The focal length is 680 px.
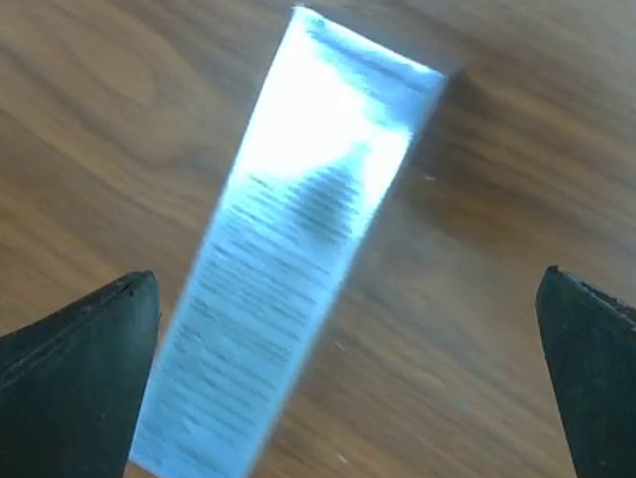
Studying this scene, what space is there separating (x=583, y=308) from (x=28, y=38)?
21.8 cm

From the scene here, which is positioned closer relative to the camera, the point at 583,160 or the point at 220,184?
the point at 583,160

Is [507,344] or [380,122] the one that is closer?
[380,122]

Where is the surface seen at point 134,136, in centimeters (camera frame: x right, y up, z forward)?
(-6.6, 3.7, 24.7)

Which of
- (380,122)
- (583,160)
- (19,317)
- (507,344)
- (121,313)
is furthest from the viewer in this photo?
(19,317)

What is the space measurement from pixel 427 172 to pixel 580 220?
50 mm

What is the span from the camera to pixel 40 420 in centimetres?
9.8

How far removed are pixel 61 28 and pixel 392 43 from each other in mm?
122

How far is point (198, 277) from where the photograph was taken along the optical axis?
213mm

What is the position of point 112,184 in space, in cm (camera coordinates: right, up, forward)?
(-7.7, 2.1, 25.7)

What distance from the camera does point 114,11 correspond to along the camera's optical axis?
0.23 metres

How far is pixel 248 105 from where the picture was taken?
0.23 metres

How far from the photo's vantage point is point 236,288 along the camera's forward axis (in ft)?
0.69

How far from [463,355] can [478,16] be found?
0.11 m

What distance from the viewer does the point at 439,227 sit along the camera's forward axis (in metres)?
0.22

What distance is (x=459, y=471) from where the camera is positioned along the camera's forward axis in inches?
9.83

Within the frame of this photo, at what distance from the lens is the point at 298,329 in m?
0.21

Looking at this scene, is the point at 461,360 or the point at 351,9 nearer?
the point at 351,9

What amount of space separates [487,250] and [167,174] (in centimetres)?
11.7

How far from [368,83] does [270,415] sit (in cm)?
11.1

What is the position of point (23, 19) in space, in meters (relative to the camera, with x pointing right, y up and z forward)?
(-0.107, 0.080, 0.247)

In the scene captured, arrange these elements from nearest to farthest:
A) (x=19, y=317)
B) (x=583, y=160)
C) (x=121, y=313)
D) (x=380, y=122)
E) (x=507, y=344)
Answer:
(x=121, y=313)
(x=380, y=122)
(x=583, y=160)
(x=507, y=344)
(x=19, y=317)

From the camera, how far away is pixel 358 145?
183 mm
